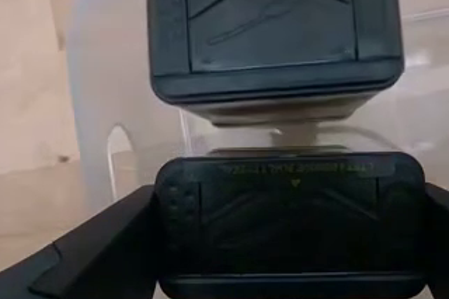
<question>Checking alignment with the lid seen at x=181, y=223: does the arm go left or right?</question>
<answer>Left.</answer>
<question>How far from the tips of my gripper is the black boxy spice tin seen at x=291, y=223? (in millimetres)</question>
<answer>18 mm.</answer>
